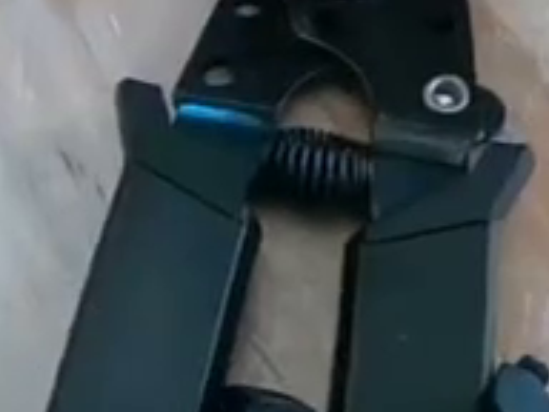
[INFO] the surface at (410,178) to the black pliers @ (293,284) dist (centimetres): 2
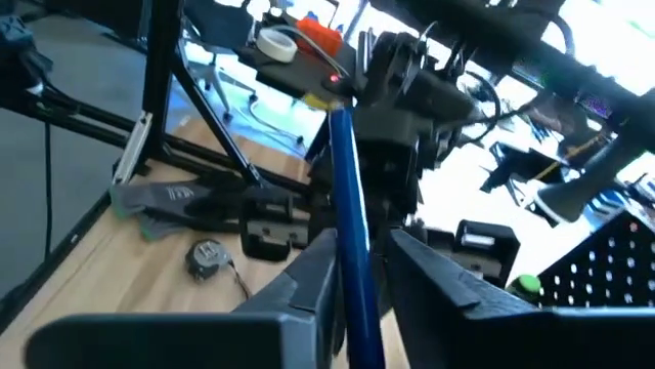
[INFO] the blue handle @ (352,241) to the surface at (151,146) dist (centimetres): 67
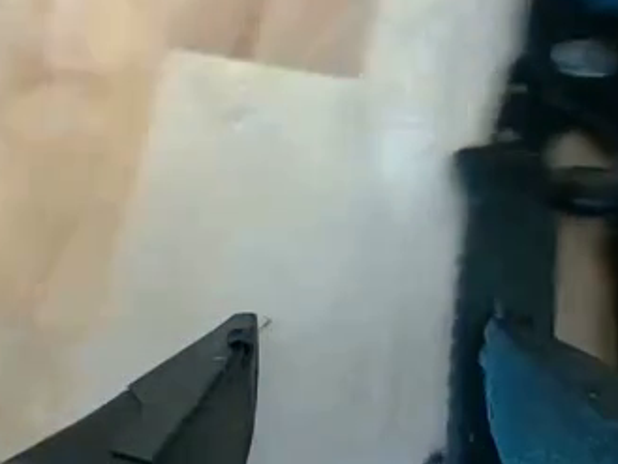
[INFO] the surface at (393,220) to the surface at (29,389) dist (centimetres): 8
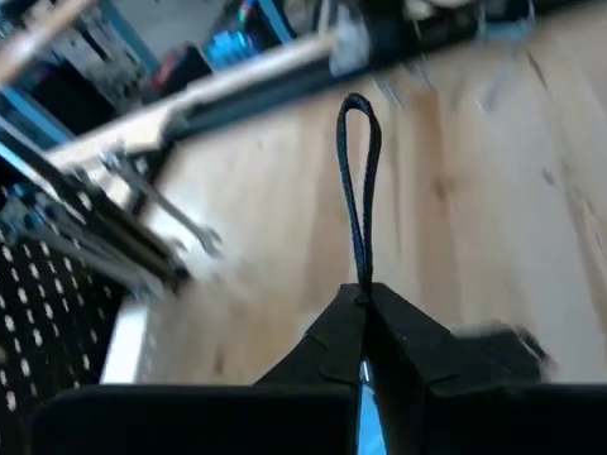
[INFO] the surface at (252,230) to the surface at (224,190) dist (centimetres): 10
